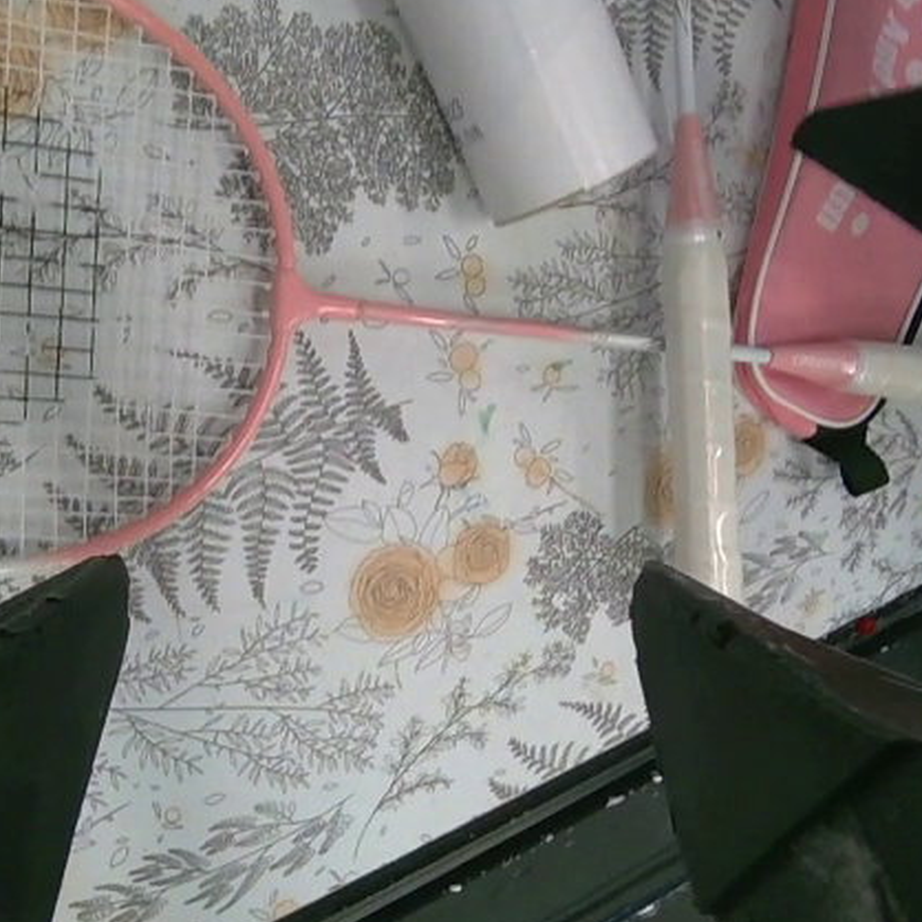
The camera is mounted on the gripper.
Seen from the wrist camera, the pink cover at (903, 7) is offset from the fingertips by 24 cm to the right.
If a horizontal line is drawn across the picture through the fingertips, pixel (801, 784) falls below it.
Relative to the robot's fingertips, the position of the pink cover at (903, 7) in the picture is higher.
